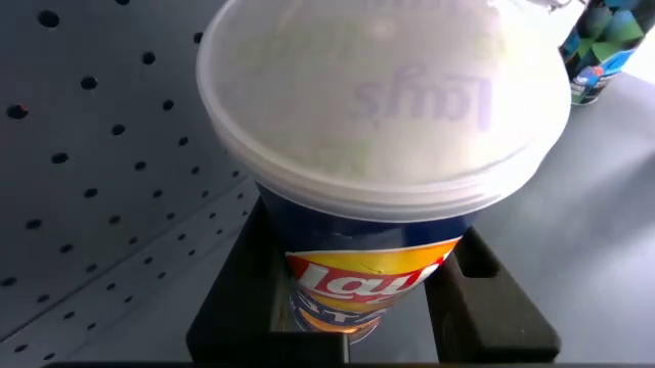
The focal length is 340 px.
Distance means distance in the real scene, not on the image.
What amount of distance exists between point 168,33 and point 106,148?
0.07m

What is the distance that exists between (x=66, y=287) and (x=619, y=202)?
438 mm

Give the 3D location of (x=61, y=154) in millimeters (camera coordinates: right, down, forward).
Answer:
(-130, -18, 159)

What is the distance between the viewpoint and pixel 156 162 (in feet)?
0.63

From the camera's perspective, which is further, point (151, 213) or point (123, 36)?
point (151, 213)

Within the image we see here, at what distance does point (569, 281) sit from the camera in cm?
25.3

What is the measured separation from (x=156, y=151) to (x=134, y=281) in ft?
0.32

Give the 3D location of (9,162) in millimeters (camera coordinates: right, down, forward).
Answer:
(-141, -13, 144)

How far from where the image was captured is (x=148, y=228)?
21.4 centimetres

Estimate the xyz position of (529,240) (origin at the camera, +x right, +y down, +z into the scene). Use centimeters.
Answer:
(16.7, 4.1, 27.6)

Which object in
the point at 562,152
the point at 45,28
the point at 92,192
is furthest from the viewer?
the point at 562,152

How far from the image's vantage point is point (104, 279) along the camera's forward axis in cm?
20.9

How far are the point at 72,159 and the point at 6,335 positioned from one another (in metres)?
0.11

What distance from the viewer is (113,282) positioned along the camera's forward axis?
0.21 meters

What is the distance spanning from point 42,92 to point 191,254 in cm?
14.6

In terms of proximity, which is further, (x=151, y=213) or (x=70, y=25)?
(x=151, y=213)

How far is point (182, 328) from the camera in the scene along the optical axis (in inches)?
8.92

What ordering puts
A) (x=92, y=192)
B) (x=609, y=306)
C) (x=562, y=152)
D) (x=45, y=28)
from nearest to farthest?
(x=45, y=28) → (x=92, y=192) → (x=609, y=306) → (x=562, y=152)

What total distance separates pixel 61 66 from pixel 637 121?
0.53 meters

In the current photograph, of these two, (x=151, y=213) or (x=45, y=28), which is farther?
(x=151, y=213)

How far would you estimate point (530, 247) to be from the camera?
0.27m

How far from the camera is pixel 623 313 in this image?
0.24 m

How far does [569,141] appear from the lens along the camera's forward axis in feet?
1.17
